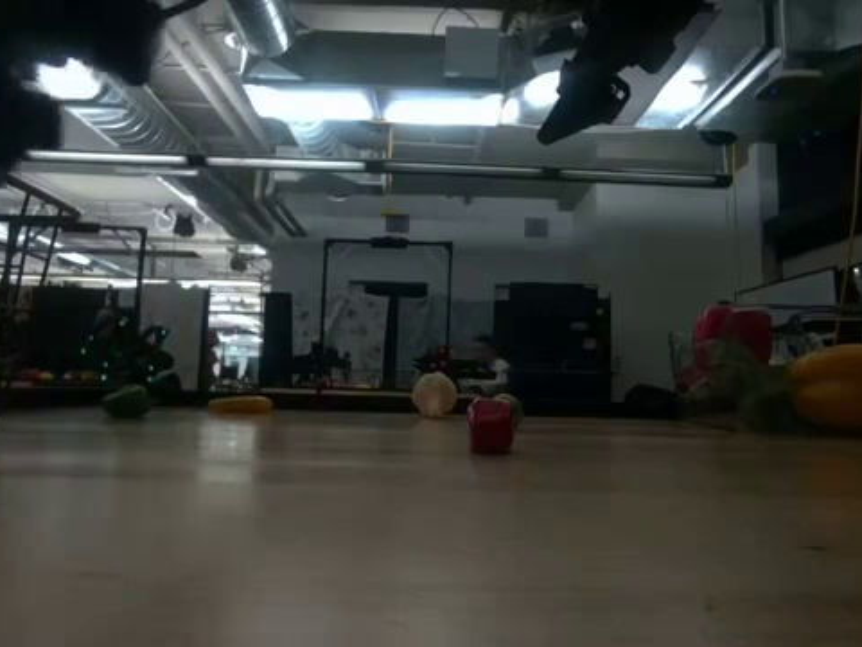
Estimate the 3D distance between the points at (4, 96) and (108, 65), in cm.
9.6
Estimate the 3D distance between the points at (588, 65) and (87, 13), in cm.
30.0
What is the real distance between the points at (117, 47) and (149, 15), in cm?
2.8
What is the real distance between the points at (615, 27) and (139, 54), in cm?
29.6
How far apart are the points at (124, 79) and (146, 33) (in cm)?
4.3
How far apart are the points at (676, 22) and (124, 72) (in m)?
0.344
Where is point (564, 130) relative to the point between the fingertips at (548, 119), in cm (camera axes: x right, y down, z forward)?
1.9, -0.4, 3.4
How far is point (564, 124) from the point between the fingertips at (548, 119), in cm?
4.1
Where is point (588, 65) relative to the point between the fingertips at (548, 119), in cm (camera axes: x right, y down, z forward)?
1.7, -2.0, -3.9
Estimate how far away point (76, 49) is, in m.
0.363
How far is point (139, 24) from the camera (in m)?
0.347
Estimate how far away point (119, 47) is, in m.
0.358
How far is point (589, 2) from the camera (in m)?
0.434
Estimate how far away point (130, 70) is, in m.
0.373
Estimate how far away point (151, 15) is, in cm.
35.5
